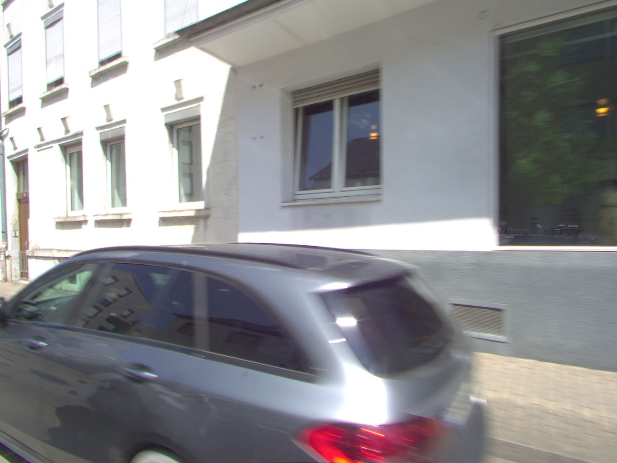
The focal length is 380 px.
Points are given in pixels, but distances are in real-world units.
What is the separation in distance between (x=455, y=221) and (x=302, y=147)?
8.82 ft

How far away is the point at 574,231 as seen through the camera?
398 cm

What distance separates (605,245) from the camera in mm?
4074

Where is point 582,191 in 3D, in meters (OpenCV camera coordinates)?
(2.91, -0.40, 4.10)

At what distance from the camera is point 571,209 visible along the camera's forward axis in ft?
13.8

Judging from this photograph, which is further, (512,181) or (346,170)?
(346,170)

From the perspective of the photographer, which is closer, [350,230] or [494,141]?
[494,141]

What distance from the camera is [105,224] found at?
863cm

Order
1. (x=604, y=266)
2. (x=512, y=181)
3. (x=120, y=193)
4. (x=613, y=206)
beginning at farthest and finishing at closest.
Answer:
1. (x=120, y=193)
2. (x=512, y=181)
3. (x=613, y=206)
4. (x=604, y=266)

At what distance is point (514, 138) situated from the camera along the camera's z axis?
4.36 metres

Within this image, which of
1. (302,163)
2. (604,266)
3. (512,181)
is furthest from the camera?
(302,163)

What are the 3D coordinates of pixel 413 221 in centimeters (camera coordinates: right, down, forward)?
(131, -12, 476)

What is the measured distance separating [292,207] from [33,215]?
897cm

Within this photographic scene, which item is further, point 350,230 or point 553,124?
point 350,230

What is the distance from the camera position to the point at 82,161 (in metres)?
10.3

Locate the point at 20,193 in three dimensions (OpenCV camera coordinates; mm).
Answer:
(-8878, -1113, 11508)

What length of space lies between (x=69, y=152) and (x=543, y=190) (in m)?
10.7

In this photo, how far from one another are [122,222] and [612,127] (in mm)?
10392

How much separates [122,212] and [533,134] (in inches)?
316

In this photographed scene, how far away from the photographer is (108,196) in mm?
8857

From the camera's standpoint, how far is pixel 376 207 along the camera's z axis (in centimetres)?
504

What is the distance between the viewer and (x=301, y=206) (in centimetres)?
565

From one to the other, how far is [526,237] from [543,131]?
125cm
